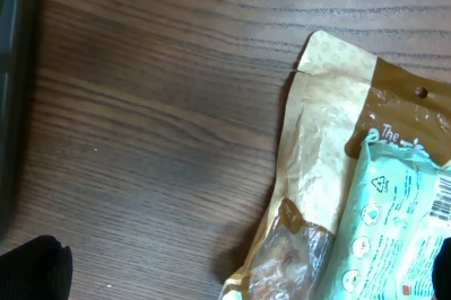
<question>closer to the fingertips — the teal tissue packet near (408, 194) or the barcode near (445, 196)?</question>
<answer>The teal tissue packet.</answer>
<question>Measured from the teal tissue packet, is the snack bag near (357, 98) up or down in the camera frame?</question>
<answer>Up.</answer>
<question>In the picture, is the snack bag near (357, 98) further left or further right than the barcode?</question>
<answer>Left.</answer>
<question>Moving forward 28 centimetres, would the gripper's fingertips go farther than the snack bag near (357, 98)?</question>
<answer>Yes.</answer>
